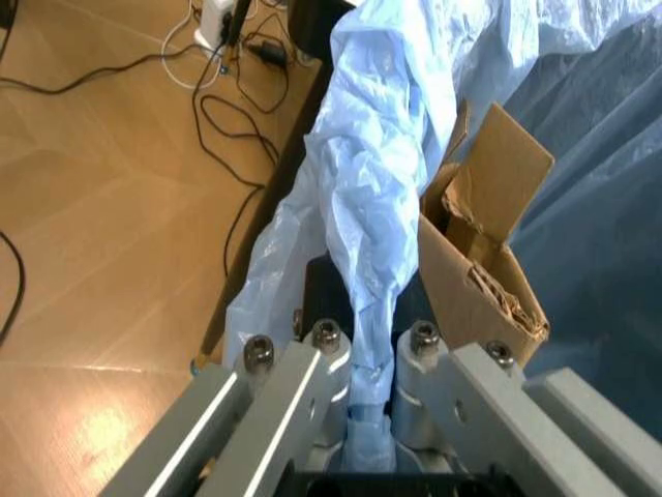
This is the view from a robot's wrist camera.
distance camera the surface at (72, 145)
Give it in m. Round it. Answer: 0.85 m or so.
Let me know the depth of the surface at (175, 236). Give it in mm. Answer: Looks like 885 mm.
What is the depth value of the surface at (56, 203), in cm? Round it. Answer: 79 cm or so.
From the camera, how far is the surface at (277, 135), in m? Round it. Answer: 1.16 m or so.
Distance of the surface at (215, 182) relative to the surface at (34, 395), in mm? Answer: Somewhere around 550 mm.
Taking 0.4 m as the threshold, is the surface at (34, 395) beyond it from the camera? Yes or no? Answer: yes
